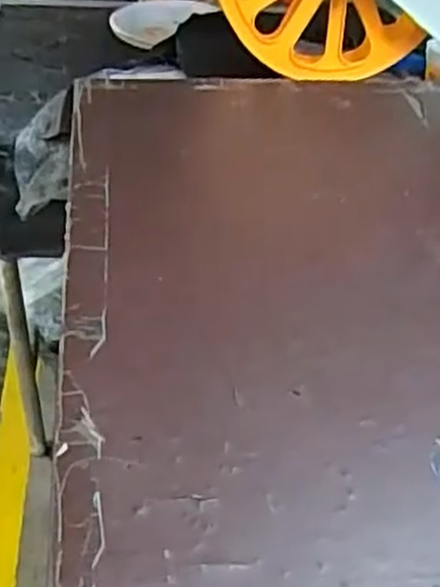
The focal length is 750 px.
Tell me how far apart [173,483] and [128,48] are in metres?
1.092

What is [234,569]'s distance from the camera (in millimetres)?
477

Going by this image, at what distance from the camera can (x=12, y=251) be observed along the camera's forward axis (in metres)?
1.170

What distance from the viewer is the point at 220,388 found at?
0.607 meters

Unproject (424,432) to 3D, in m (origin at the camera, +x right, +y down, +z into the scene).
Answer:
(0.162, 0.111, 0.584)

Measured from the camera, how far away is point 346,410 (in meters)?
0.597

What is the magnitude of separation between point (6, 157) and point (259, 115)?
1.238 feet

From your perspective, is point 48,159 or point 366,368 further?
point 48,159

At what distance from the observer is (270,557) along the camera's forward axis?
48.5cm

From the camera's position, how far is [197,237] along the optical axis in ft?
2.527

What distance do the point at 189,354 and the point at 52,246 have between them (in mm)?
554

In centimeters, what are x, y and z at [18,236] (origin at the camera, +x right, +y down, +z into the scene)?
(-30.5, -8.5, 114.3)

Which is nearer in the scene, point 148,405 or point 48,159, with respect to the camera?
point 148,405

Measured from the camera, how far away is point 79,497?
515mm

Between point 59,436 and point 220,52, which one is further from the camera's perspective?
point 220,52

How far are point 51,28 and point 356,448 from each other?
3.972 feet

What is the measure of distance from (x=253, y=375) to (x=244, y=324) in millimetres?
70

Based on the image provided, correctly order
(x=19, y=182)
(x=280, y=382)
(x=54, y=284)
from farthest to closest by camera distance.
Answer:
(x=54, y=284)
(x=19, y=182)
(x=280, y=382)

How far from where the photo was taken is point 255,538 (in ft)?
1.626

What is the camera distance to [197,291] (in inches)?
27.84

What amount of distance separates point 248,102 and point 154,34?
487mm

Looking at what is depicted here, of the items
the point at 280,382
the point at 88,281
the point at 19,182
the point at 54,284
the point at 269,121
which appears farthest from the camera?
the point at 54,284

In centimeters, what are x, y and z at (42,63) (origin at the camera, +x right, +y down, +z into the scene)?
(-31.2, -40.2, 135.0)
